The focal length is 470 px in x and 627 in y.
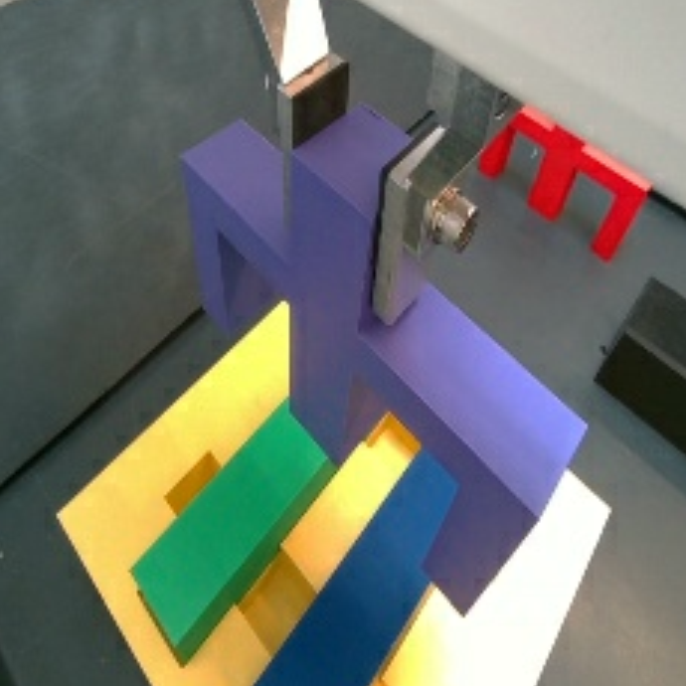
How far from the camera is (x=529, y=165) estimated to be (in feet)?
1.789

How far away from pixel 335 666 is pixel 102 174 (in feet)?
0.988

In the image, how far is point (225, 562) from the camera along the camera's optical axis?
224mm

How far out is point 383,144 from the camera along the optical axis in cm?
13.8

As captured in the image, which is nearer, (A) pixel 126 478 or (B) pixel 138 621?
(B) pixel 138 621

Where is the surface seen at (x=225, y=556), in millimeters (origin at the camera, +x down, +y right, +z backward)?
(78, -58, -225)

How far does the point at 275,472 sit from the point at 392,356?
12.6cm

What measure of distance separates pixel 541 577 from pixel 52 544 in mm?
303

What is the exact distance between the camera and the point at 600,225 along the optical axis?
0.503 m

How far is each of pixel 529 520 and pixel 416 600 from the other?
11.3cm

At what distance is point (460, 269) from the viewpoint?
453mm

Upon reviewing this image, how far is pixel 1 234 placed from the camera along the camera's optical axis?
0.991 feet

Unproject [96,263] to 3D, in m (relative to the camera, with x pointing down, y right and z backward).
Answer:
(-0.044, -0.184, -0.339)

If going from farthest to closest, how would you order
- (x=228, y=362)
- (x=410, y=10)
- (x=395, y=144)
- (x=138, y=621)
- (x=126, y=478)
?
1. (x=228, y=362)
2. (x=126, y=478)
3. (x=138, y=621)
4. (x=395, y=144)
5. (x=410, y=10)

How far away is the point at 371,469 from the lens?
11.13 inches

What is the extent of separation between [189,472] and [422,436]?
0.176 metres

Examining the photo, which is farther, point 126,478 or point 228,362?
point 228,362

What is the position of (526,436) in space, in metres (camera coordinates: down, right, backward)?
(0.020, 0.052, -0.135)

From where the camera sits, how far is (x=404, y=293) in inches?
5.43

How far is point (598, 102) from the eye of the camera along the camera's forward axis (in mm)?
63

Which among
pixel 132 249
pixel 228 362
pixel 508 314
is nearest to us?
pixel 228 362

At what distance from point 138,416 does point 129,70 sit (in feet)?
0.658

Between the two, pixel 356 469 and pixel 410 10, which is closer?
pixel 410 10
